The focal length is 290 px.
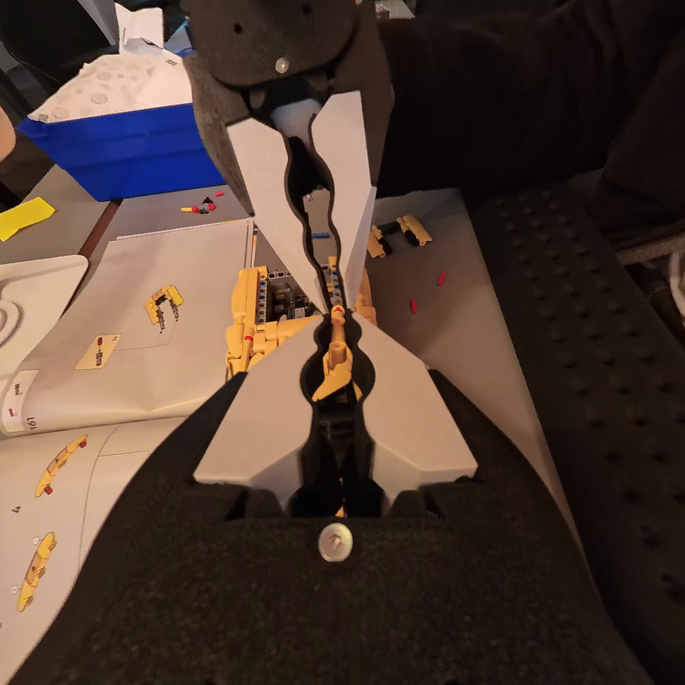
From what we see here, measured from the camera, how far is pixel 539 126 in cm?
24.2

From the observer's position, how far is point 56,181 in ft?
1.567

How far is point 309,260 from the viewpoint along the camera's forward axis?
14.6 centimetres

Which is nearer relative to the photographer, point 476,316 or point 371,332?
point 371,332

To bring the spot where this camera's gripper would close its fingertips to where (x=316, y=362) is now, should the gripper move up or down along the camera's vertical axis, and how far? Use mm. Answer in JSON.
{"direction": "down", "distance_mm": 21}

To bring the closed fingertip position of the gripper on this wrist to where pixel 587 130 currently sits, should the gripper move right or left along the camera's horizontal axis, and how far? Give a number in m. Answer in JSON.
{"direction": "right", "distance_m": 0.207}

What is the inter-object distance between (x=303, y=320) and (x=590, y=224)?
0.289m

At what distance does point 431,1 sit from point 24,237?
4.192 feet

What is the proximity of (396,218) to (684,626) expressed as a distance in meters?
0.370

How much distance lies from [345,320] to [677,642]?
0.220m

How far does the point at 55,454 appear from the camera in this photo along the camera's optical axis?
20.4cm

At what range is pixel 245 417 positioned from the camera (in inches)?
3.07

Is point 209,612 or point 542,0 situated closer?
point 209,612

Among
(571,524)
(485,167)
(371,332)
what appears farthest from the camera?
(485,167)

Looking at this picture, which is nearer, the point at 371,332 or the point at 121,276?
the point at 371,332

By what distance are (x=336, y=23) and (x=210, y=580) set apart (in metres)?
0.189

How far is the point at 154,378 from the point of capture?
0.814 feet

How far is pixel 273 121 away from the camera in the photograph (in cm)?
15.0

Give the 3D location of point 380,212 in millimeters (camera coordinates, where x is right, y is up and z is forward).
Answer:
(48, 162, 358)

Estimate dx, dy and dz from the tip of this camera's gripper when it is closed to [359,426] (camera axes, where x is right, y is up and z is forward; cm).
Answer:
(0.5, -3.7, -7.5)

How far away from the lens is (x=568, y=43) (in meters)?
0.215

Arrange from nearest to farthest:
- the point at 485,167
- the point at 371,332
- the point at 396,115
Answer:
1. the point at 371,332
2. the point at 396,115
3. the point at 485,167

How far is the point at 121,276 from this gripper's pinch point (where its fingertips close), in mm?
324

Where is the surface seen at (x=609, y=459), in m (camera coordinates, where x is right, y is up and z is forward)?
(0.165, -0.072, 0.178)

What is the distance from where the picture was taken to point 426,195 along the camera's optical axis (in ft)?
1.195

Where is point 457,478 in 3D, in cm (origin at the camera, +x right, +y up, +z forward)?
(2.6, -3.0, 6.4)

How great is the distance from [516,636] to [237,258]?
359mm
